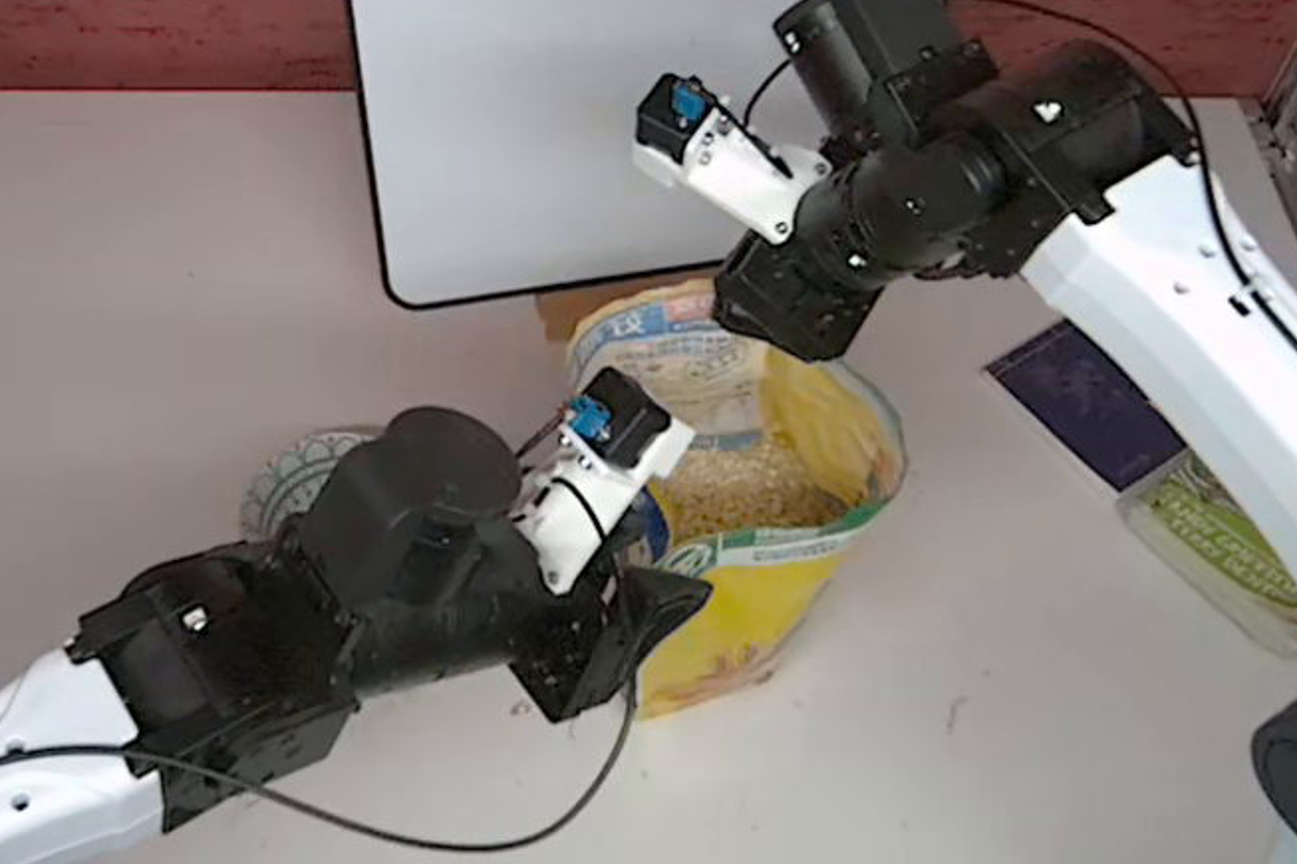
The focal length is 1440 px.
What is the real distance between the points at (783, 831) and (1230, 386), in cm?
48.2
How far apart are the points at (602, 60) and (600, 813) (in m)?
0.53
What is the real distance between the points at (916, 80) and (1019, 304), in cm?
10.1
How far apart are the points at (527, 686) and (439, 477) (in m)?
0.16
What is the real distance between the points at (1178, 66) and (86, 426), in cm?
94.9
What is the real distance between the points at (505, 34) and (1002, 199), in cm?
46.4
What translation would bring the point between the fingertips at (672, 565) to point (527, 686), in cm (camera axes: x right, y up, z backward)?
-7.0, -3.7, 7.0
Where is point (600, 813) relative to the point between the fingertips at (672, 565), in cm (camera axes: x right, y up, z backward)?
-4.2, -4.8, 18.3
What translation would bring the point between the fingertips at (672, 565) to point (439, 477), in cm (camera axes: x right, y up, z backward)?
-10.2, 7.3, 17.6
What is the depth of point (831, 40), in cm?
60.9
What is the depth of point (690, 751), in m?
0.89
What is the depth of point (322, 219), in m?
1.18
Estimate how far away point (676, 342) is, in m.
0.79
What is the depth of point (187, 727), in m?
0.49
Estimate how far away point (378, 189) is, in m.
0.99
